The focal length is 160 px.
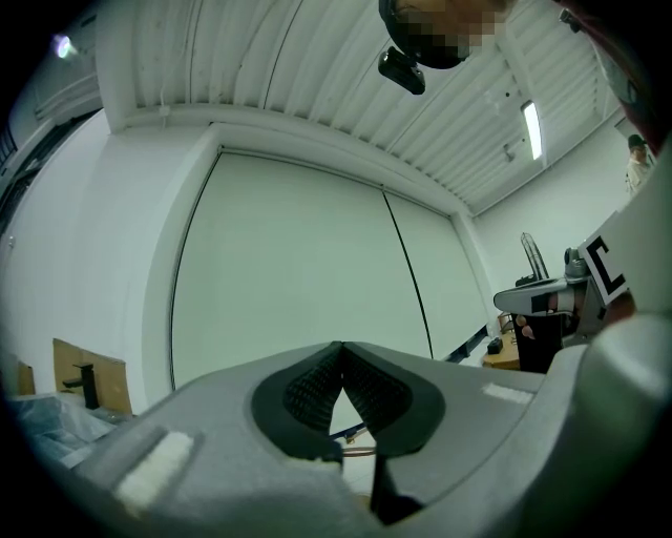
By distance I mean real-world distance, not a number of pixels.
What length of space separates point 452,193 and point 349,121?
7.240 ft

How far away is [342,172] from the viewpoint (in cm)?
148.1

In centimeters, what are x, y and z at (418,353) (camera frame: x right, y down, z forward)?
(64.3, 68.3, 107.6)

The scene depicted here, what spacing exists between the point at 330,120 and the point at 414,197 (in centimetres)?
144.3

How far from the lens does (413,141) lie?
1466 mm

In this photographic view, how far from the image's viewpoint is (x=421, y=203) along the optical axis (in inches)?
81.14

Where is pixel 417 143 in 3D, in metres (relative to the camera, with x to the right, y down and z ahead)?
(0.963, -1.477, 1.488)

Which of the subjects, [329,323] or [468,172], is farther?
[468,172]

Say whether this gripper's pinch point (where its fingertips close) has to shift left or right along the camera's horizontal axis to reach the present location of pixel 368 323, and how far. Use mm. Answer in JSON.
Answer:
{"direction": "right", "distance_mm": 197}

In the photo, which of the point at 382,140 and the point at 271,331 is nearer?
the point at 271,331

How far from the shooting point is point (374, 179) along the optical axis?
164.9 cm

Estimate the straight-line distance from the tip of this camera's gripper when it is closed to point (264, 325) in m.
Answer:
0.771

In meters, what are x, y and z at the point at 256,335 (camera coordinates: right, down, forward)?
(-0.397, 0.343, 0.704)

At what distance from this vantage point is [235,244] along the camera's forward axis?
819 millimetres

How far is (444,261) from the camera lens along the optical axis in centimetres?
177.5

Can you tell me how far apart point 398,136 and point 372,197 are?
807 mm

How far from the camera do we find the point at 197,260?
0.694 meters

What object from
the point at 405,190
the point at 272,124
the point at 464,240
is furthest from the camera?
the point at 464,240

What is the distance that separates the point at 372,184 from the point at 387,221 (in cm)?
50.2

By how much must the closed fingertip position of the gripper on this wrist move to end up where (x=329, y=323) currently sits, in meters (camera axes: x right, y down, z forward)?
(-0.051, 0.273, 0.777)

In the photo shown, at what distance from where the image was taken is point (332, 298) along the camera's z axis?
3.124 ft

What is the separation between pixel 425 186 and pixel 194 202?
8.144 feet

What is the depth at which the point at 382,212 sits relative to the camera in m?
1.526

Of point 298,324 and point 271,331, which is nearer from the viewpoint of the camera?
point 271,331

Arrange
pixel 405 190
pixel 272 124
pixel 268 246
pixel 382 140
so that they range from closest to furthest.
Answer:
pixel 268 246 → pixel 272 124 → pixel 382 140 → pixel 405 190

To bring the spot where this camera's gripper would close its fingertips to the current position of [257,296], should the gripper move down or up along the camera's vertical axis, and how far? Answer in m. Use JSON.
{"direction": "down", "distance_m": 0.104}

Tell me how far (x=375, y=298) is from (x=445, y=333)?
36.55 inches
